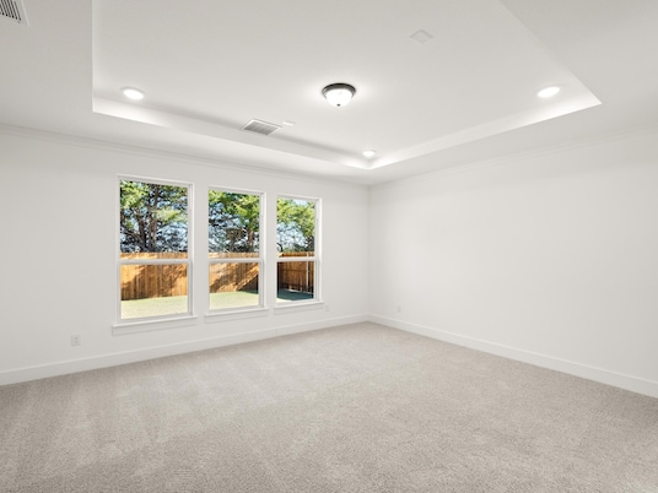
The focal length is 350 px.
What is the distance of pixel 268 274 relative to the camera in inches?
200

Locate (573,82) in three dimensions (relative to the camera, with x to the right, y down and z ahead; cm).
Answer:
(189, -127, 279)

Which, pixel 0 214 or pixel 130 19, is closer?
pixel 130 19

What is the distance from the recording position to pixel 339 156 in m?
4.74

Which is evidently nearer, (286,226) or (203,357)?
(203,357)

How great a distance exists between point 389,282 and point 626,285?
3.05 metres

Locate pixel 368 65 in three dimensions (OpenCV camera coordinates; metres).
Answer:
(0.28, -1.29, 2.50)

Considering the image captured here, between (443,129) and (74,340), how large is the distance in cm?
453

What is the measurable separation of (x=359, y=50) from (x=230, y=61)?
0.90 m

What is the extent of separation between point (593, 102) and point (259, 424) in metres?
3.67

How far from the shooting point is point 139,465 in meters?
2.05

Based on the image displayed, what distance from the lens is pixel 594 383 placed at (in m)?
3.58

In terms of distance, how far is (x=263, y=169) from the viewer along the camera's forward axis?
16.3 ft

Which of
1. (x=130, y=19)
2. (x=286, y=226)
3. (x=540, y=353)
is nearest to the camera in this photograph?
(x=130, y=19)

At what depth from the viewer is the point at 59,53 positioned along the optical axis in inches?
81.1

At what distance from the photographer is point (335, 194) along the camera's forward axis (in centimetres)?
586

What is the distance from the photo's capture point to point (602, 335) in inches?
143

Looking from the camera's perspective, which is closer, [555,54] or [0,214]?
[555,54]

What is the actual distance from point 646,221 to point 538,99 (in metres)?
1.57

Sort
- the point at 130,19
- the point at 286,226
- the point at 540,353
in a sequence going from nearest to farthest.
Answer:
the point at 130,19 → the point at 540,353 → the point at 286,226

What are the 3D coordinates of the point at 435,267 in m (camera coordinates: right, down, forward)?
(1.56, 0.32, 5.22)

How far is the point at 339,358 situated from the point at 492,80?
3172 mm

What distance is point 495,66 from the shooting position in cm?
254
